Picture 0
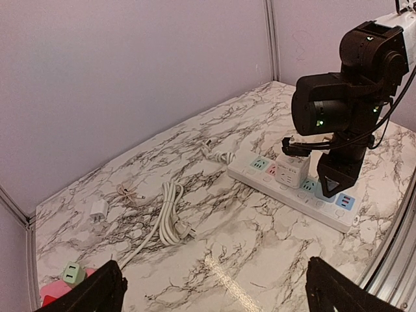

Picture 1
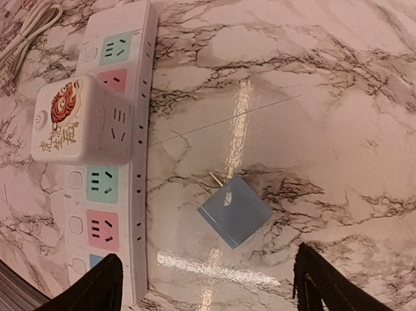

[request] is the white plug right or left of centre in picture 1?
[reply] left
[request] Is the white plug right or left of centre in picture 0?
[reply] right
